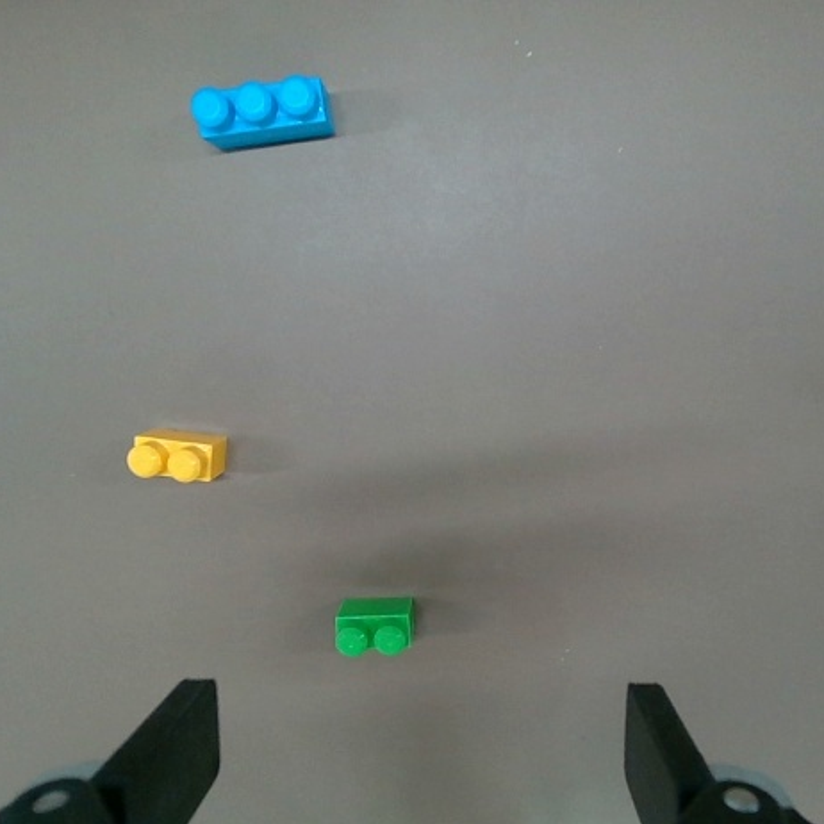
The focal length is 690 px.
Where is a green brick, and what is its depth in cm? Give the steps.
Position in the image: (370, 623)
Edges: (336, 626), (414, 626)
Span in pixels = 414 − 336 = 78 px
True span ≈ 6.6 cm
Distance = focal length × true span / span in pixels = 690 × 6.6 / 78 = 58.4 cm
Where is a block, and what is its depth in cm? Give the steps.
Position in the image: (288, 111)
Edges: (196, 122), (328, 105)
Span in pixels = √((328 − 196)² + (122 − 105)²) = 133 px
True span ≈ 9.7 cm
Distance = focal length × true span / span in pixels = 690 × 9.7 / 133 = 50.3 cm
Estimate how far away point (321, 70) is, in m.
0.54
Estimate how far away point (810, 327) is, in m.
0.58
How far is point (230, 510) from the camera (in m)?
0.60
